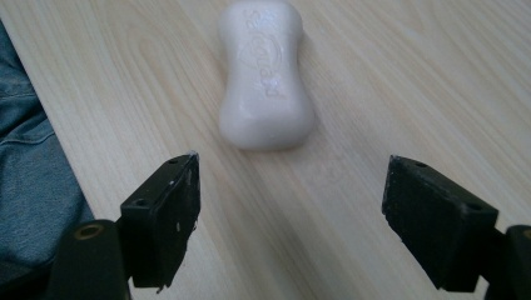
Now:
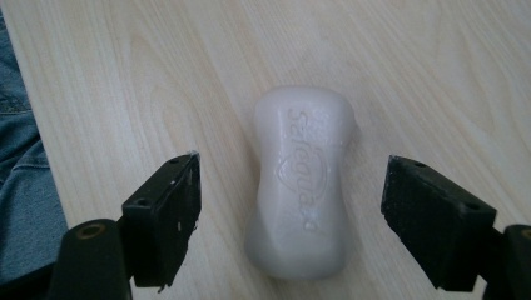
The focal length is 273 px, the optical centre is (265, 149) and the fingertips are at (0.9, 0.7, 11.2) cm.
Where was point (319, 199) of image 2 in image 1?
[277, 71]
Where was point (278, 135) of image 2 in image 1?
[237, 30]
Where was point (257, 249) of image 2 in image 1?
[230, 121]
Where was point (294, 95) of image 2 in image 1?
[247, 1]
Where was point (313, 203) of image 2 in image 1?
[272, 75]
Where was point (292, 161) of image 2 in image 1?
[251, 47]
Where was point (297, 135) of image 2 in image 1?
[252, 28]
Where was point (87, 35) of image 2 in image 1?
out of view
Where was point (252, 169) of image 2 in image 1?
[223, 80]
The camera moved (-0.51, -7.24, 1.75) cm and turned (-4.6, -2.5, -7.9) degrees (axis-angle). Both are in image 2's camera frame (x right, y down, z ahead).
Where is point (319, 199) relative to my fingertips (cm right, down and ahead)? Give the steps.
Same point in image 1: (277, 71)
Lens distortion: small
Without the rotation = (277, 71) rotated by (4.6, 2.5, 7.9) degrees = (302, 50)
Parallax in y = 50 - 199 = -149 px
Pixels from centre = 50 - 149 = -99 px
Depth = (focal length * move down - pixels from centre * move ahead) / parallax = (273 * (-7.24) - (-99) * 1.75) / (-149) = (-1976.52 - (-173.25)) / (-149) = -1803.27 / (-149) = 12.1 cm
Right of the camera = (x - centre x) * depth / focal length = (319 - 265) * 12.1 / 273 = 2.4 cm
Down from the camera = (y - centre y) * depth / focal length = (199 - 149) * 12.1 / 273 = 2.2 cm
From the fingertips = (right, down, depth) - fingertips = (2.4, 2.2, 12.1) - (0.9, 0.7, 11.2) = (1.5, 1.5, 0.9) cm
Between the fingers? maybe
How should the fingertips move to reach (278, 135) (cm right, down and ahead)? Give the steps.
Same point in image 1: (237, 30)
Lens distortion: small
Without the rotation = (237, 30) rotated by (4.6, 2.5, 7.9) degrees = (267, 1)
Parallax in y = 1 - 135 = -134 px
Pixels from centre = 1 - 149 = -148 px
Depth = (focal length * move down - pixels from centre * move ahead) / parallax = (273 * (-7.24) - (-148) * 1.75) / (-134) = (-1976.52 - (-259)) / (-134) = -1717.52 / (-134) = 12.8 cm
Right of the camera = (x - centre x) * depth / focal length = (278 - 265) * 12.8 / 273 = 0.6 cm
Down from the camera = (y - centre y) * depth / focal length = (135 - 149) * 12.8 / 273 = -0.7 cm
From the fingertips = (right, down, depth) - fingertips = (0.6, -0.7, 12.8) - (0.9, 0.7, 11.2) = (-0.3, -1.4, 1.6) cm
Between the fingers? no
